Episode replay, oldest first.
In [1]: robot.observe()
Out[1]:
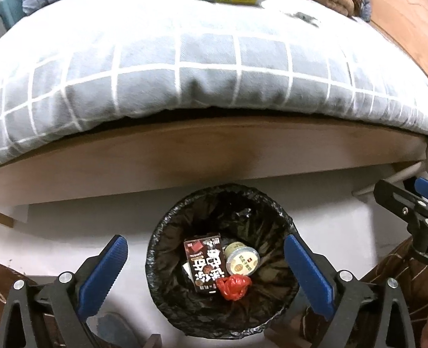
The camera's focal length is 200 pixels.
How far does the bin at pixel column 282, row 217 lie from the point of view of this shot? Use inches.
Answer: 13.5 inches
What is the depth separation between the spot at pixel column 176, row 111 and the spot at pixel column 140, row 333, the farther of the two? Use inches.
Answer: 8.2 inches
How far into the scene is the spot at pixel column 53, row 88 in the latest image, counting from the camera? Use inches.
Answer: 4.5 inches
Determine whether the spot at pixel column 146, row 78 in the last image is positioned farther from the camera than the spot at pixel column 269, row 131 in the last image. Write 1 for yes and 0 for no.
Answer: 0
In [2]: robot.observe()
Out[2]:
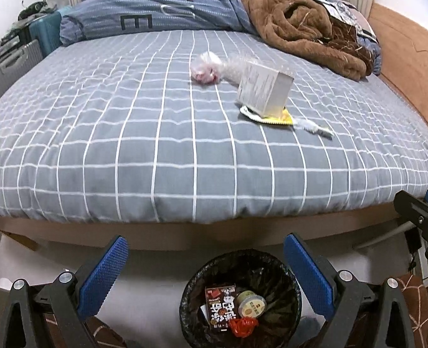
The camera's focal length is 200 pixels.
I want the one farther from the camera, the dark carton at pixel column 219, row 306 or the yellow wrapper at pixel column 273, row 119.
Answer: the dark carton
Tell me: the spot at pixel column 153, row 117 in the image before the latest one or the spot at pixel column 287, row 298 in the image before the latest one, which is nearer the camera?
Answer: the spot at pixel column 153, row 117 in the image before the latest one
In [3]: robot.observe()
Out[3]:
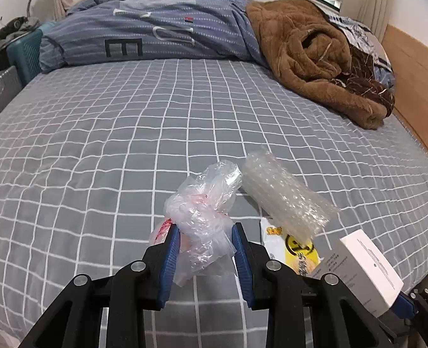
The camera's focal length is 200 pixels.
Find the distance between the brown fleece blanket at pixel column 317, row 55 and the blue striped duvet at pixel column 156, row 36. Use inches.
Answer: 23.6 inches
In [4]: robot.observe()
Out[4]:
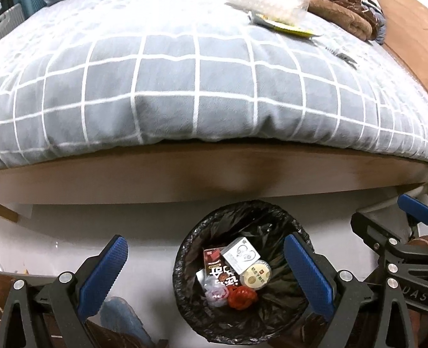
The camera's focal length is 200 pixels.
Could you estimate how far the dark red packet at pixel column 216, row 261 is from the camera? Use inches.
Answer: 18.4 inches
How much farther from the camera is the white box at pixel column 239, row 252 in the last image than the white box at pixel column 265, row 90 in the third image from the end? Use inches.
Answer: 7.7 inches
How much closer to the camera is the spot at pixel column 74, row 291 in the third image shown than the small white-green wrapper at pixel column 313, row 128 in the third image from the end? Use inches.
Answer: 8.8 inches
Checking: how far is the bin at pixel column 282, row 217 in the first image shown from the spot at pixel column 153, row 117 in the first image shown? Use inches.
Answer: 11.1 inches
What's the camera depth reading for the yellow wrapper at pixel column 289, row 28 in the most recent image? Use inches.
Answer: 6.8 inches
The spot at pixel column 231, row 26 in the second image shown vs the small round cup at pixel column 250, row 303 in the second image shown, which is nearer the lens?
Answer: the small round cup at pixel column 250, row 303 in the second image shown
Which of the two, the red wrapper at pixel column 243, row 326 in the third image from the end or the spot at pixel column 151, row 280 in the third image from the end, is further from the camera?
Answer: the spot at pixel column 151, row 280 in the third image from the end
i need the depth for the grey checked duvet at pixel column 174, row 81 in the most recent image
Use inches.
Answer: 5.4 inches
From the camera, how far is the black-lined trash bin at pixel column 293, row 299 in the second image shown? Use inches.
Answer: 14.6 inches
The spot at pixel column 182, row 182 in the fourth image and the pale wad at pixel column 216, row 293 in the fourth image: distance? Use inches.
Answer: 12.2 inches
